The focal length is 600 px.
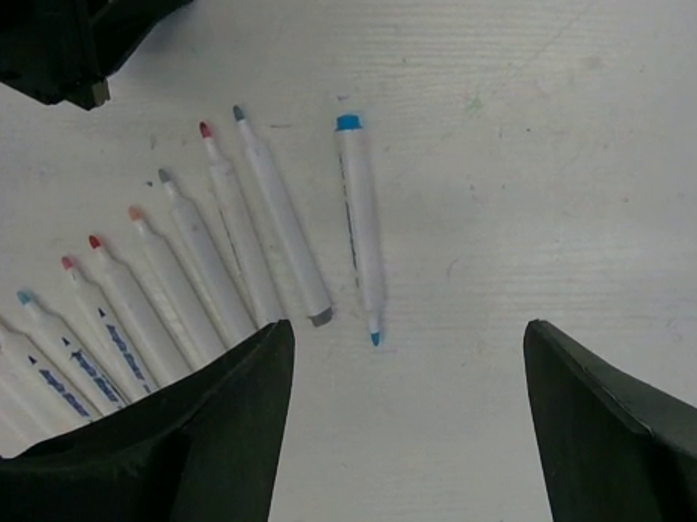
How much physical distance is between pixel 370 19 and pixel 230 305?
15.5 cm

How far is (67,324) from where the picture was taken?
324 millimetres

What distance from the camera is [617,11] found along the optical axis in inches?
10.23

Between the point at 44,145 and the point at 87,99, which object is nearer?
the point at 87,99

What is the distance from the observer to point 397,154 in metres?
0.29

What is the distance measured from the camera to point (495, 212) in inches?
11.23

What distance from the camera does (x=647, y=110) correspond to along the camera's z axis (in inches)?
10.50

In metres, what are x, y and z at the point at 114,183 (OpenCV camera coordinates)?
(-0.114, -0.039, 0.306)

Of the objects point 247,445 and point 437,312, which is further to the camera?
point 437,312

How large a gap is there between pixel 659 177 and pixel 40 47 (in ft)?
0.85

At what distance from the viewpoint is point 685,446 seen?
7.0 cm

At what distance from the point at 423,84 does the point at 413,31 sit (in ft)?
0.08

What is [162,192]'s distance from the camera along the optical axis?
0.30m

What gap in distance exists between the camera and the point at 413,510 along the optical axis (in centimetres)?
32.2

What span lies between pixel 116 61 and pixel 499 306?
0.20m

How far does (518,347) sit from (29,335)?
251mm

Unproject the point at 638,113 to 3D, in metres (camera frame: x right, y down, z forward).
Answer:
(0.137, -0.070, 0.268)

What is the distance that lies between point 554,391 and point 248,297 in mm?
210

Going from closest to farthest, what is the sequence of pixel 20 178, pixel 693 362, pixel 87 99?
pixel 87 99, pixel 693 362, pixel 20 178

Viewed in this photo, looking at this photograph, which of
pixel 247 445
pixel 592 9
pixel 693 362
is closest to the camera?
pixel 247 445

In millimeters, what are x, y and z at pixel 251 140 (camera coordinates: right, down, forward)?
(-46, -58, 291)

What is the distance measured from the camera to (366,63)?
10.99 inches

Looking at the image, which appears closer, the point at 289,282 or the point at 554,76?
the point at 554,76
